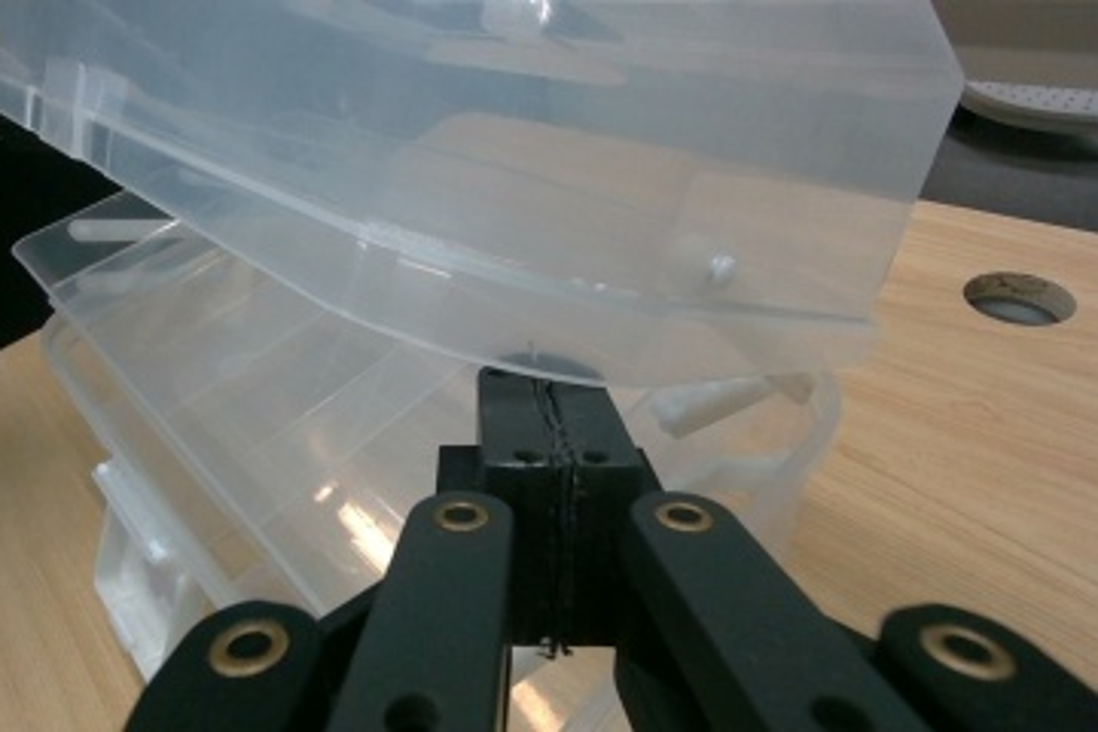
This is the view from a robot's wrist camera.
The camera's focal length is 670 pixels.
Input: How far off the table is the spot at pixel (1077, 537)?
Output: 0 mm.
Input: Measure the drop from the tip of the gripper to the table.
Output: 179 mm.
